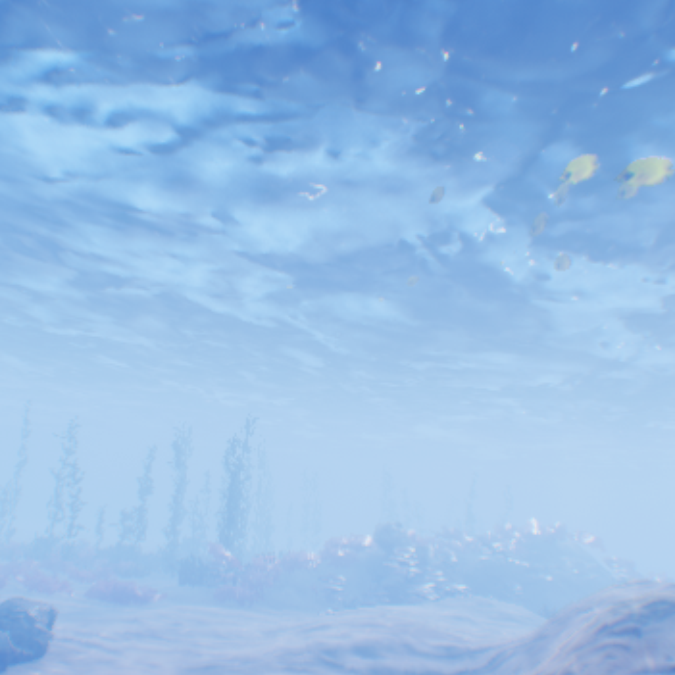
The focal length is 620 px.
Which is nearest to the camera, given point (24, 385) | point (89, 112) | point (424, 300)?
point (89, 112)

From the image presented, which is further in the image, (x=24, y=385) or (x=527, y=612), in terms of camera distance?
(x=24, y=385)

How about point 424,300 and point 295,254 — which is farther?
point 424,300

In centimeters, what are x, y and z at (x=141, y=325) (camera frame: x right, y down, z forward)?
(-1074, -56, 3233)

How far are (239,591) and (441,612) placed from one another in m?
7.82

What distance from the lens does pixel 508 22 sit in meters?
11.9

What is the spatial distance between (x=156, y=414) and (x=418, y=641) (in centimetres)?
5668

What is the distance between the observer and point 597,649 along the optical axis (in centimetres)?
659

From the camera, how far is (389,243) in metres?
20.9

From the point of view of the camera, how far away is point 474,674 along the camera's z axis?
11.6 m

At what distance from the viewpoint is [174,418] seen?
6786 cm

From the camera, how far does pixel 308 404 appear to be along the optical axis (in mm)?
52352

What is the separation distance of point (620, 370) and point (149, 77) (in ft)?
96.1

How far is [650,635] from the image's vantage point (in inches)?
259

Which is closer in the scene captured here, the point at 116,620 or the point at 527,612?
the point at 116,620

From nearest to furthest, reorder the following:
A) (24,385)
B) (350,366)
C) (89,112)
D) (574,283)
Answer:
(89,112) → (574,283) → (350,366) → (24,385)

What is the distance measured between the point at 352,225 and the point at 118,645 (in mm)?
13799

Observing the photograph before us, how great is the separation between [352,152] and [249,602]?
1691cm

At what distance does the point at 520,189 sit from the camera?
57.0 feet

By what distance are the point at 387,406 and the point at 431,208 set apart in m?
33.2

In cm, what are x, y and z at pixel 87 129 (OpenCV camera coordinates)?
(-643, -524, 1538)

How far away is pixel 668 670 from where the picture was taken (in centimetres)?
596

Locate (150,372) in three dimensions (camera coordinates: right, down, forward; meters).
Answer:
(-13.93, 2.64, 43.94)
